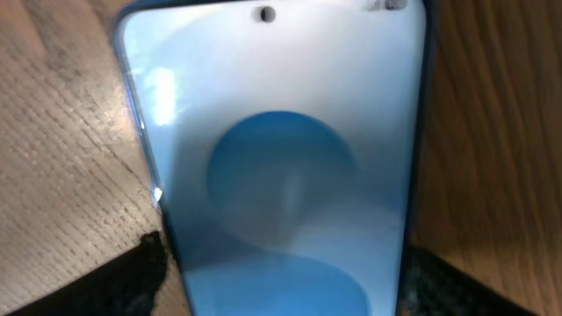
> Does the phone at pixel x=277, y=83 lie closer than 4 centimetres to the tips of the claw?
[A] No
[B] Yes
[A] No
